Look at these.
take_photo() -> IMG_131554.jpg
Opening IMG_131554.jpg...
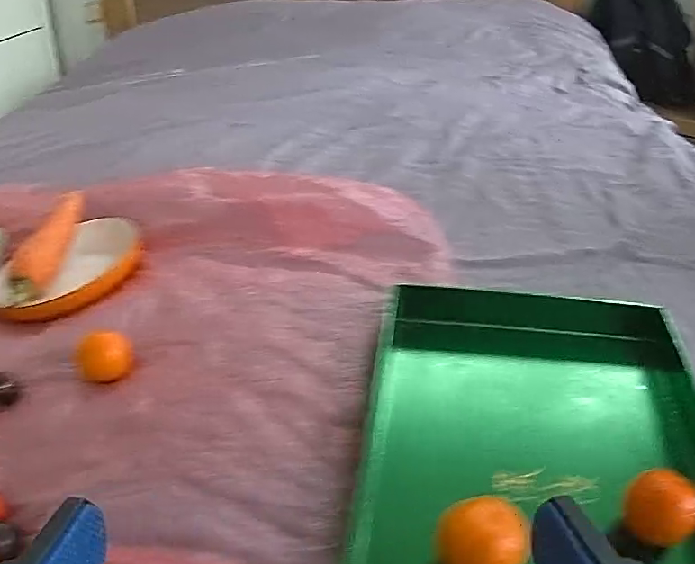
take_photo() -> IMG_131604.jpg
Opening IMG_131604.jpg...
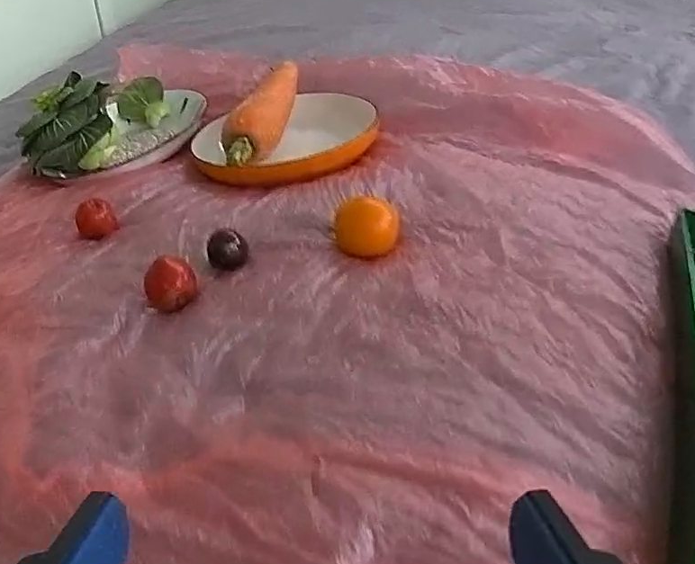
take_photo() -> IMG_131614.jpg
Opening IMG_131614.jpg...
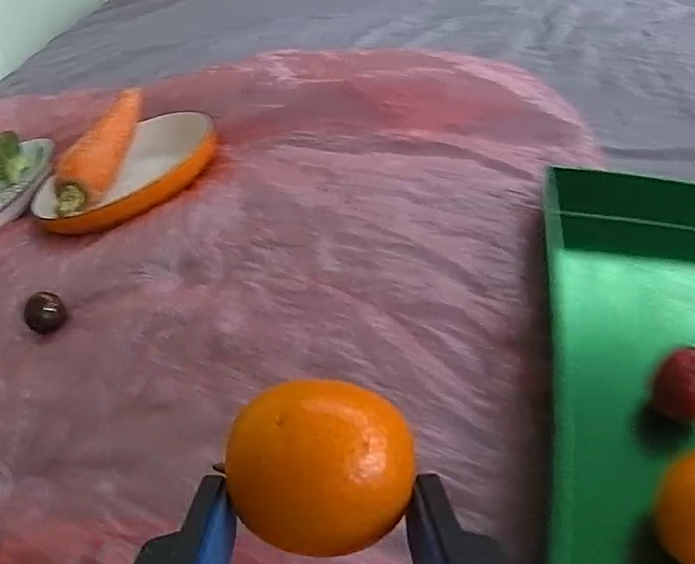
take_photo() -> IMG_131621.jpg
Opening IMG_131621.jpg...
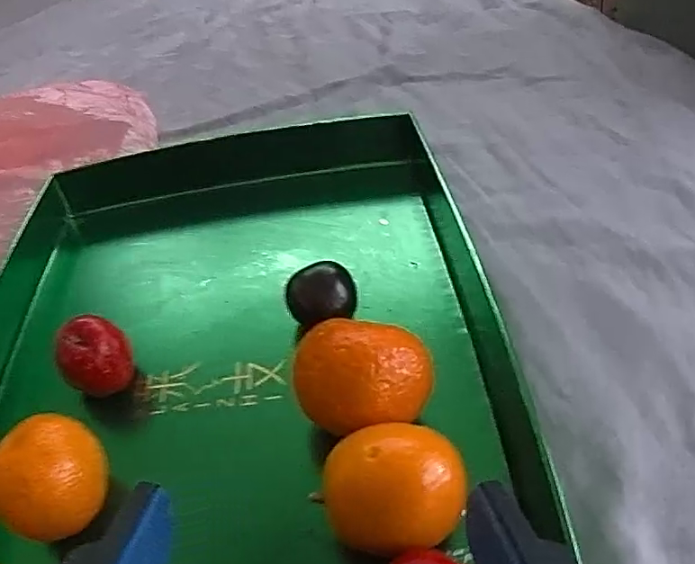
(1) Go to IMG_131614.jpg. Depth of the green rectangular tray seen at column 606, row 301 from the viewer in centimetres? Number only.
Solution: 26.3
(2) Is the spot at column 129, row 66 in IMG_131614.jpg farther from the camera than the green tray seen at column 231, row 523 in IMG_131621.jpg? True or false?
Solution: True
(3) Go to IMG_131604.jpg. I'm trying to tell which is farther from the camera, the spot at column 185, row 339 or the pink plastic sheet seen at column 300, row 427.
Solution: spot at column 185, row 339
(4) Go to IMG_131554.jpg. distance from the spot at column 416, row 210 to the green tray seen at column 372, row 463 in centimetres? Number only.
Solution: 29.0
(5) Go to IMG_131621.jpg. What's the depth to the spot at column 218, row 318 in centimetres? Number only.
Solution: 23.8
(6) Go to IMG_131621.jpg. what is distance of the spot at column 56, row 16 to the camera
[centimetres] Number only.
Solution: 87.7
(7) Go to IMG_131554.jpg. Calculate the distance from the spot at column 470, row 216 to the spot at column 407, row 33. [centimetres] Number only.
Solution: 84.6
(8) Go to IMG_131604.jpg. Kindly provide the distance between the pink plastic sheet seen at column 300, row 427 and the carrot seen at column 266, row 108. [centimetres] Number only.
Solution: 31.2
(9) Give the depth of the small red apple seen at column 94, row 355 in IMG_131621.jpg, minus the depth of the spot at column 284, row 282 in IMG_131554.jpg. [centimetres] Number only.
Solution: -26.3
